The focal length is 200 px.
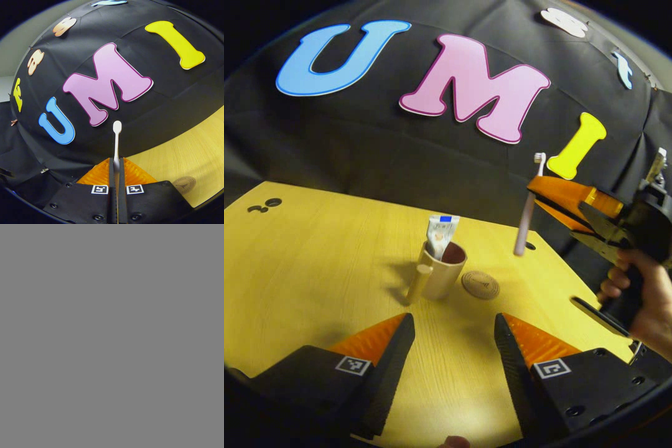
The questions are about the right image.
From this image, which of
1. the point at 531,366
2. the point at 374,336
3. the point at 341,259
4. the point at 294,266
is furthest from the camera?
the point at 341,259

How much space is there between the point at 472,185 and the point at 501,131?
0.213 m

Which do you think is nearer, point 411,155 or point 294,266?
point 294,266

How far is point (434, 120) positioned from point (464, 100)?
0.098 metres

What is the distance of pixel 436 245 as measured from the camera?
291 mm

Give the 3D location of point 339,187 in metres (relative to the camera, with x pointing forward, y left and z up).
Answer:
(0.537, 0.333, 0.127)

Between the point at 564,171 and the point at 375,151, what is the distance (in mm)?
622

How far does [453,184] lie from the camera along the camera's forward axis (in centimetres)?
59.6

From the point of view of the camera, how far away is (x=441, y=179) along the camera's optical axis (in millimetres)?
576

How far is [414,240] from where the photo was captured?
0.482m

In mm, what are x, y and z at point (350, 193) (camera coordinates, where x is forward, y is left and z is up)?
(560, 302, 109)

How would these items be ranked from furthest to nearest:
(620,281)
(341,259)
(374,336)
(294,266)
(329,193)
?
1. (329,193)
2. (341,259)
3. (294,266)
4. (620,281)
5. (374,336)

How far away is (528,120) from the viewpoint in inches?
18.34

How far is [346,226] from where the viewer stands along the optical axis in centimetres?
43.4

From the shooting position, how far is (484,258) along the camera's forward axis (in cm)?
51.5

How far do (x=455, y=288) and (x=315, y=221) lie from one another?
14.63 inches

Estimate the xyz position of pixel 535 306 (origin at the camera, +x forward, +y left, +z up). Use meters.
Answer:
(0.396, -0.204, -0.219)

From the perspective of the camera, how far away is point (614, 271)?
15.5 cm

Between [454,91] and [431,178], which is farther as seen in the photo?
[431,178]

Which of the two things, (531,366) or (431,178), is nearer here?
(531,366)

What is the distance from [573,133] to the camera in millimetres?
499

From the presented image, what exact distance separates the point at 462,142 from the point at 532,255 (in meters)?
0.462

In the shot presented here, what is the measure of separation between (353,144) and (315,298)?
0.422 metres
